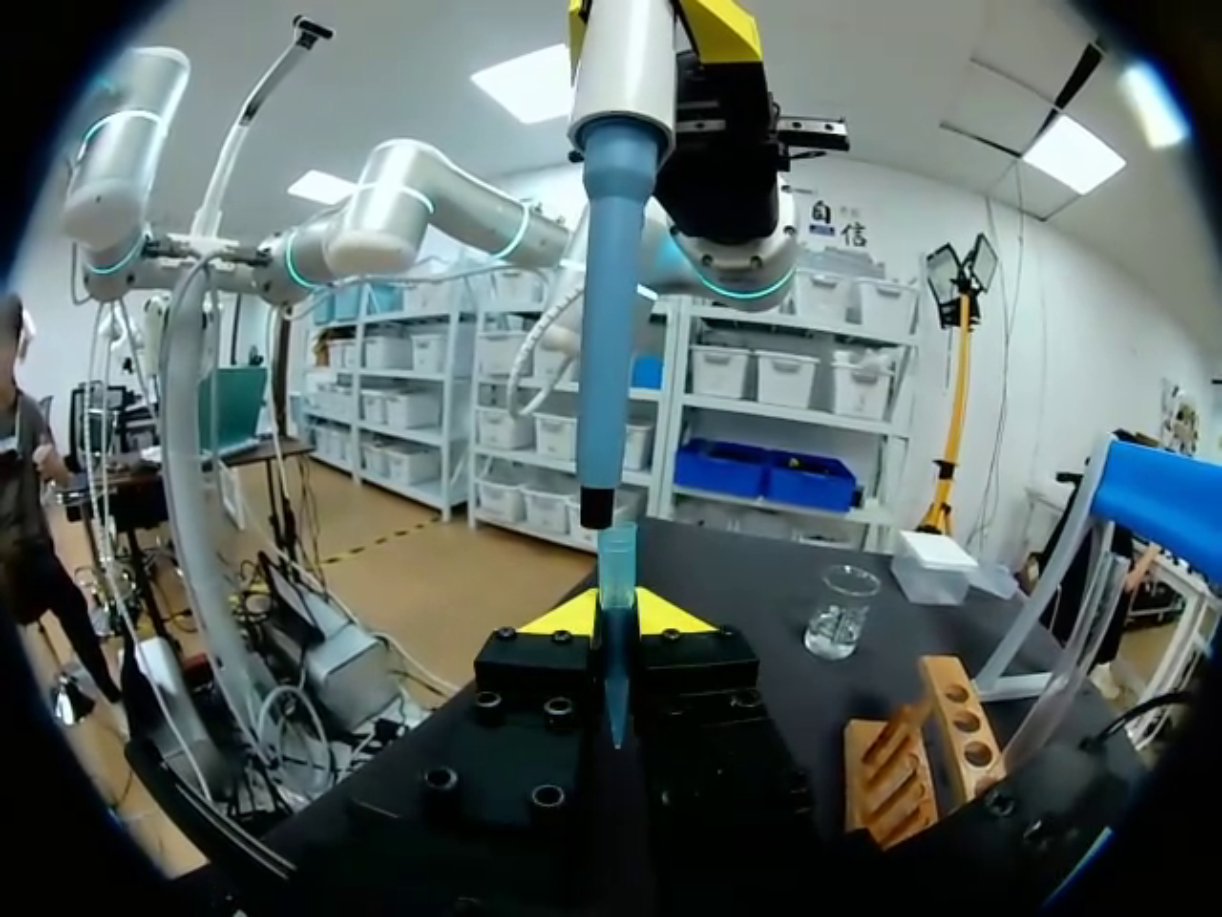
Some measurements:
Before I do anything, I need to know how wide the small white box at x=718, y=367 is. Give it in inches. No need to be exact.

~10 in.

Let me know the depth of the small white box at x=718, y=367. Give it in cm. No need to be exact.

~182 cm.

